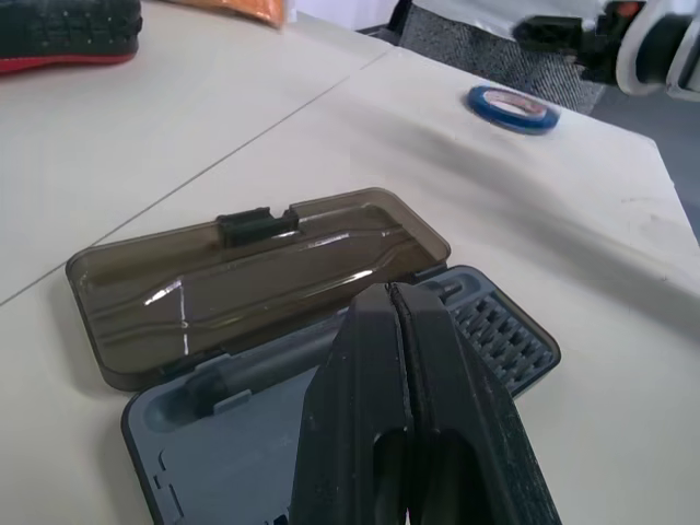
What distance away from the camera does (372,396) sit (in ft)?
0.201

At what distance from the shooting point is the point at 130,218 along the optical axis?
0.841 feet

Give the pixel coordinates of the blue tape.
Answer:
(513, 106)

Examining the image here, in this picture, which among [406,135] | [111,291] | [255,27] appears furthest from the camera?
[255,27]

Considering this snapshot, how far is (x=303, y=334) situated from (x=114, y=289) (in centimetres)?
9.5

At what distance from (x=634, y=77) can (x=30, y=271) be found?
429mm

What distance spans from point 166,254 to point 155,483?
0.123 metres

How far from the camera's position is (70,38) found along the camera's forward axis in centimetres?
34.3

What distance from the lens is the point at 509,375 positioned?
0.210 metres

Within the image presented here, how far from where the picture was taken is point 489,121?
530 millimetres

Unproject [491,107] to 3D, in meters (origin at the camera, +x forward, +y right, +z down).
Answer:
(0.531, 0.176, -0.195)

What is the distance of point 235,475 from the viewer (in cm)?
15.6

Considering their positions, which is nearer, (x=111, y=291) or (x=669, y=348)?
(x=111, y=291)

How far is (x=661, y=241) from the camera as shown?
398mm

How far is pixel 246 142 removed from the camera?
0.350m

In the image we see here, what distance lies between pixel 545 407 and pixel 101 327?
218 mm

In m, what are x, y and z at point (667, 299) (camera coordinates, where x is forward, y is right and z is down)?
(0.326, 0.244, 0.026)

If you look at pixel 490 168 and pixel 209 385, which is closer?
pixel 209 385
